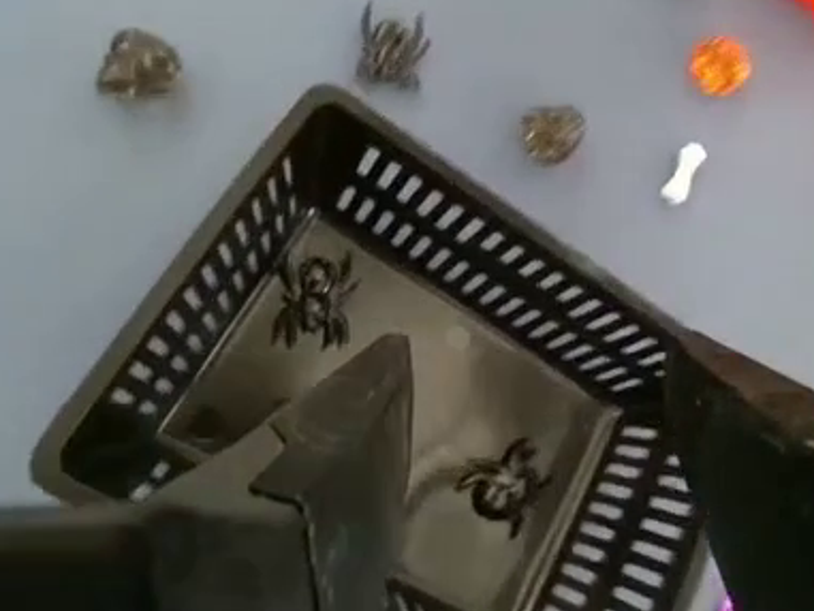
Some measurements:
<question>How far from the tips of my gripper is the white bone at [684, 169]?
A: 0.281 m B: 0.191 m</question>
<answer>B</answer>
